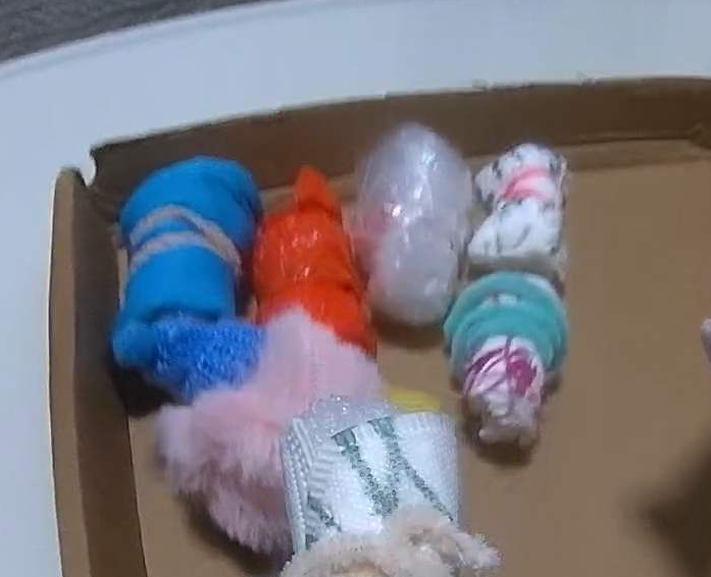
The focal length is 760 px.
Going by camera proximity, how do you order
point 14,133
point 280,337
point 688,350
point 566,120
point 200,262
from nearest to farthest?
point 280,337, point 200,262, point 688,350, point 566,120, point 14,133

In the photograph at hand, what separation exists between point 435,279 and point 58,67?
0.967 feet

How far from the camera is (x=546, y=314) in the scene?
23.5 cm

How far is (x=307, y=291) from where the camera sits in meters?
0.240

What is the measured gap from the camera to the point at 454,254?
0.863 ft

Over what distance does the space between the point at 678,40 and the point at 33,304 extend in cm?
40.9

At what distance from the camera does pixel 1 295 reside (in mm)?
294

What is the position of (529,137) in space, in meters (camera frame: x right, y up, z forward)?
(0.074, 0.067, 0.322)

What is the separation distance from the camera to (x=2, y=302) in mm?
292

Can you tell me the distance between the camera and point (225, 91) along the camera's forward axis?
0.392m

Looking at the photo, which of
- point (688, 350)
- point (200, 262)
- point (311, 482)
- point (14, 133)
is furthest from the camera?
point (14, 133)

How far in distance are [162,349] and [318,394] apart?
46 millimetres

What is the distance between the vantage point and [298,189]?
0.902 feet

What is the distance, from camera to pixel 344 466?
5.62 inches

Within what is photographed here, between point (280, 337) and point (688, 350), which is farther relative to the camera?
point (688, 350)

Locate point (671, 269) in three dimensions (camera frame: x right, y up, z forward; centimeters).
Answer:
(12.8, 1.1, 29.3)

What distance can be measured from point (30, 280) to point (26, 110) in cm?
14.1

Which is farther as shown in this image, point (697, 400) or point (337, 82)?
point (337, 82)

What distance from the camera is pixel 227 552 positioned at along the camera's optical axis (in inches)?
8.39

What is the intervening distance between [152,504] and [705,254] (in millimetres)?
239

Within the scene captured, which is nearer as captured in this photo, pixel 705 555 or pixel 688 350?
pixel 705 555

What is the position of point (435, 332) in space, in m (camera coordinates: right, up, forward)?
(0.028, -0.015, 0.267)

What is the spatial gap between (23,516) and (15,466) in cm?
2.0
